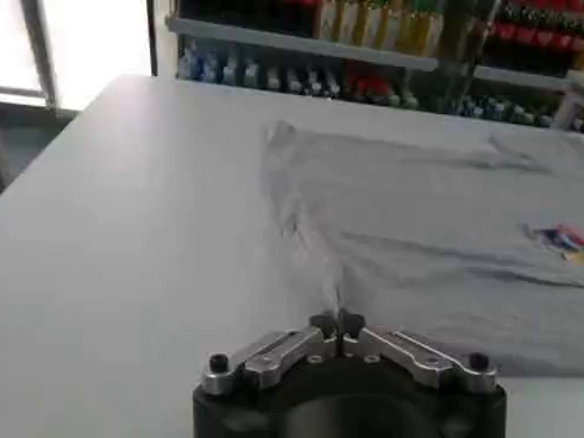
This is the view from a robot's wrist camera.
Prompt: How far would I have to move to get from the surface at (100, 181) to the surface at (534, 375) in a straight line? Use a full sentence.
Response: distance from the surface at (100, 181) to the surface at (534, 375) is roughly 38.1 cm

Prompt: what depth is the surface at (138, 336) at
Use a full sentence.
Response: The estimated depth of the surface at (138, 336) from the camera is 24.0 cm.

Prompt: How far back from the lens is the surface at (100, 181)? Tell me briefly.
Response: The surface at (100, 181) sits 36.7 cm from the camera.

Prompt: Who's farther from the camera here, the surface at (404, 94) or the surface at (305, 316)? Use a full sentence.
Response: Comparing the surface at (404, 94) with the surface at (305, 316), the object at greater depth is the surface at (404, 94).

Prompt: Report the depth value at the surface at (70, 394). Use a full sentence.
Response: From where the picture was taken, the surface at (70, 394) is about 20.7 cm away.

Prompt: Is the gap between the camera and the surface at (534, 375) smaller than 40 cm?
Response: yes

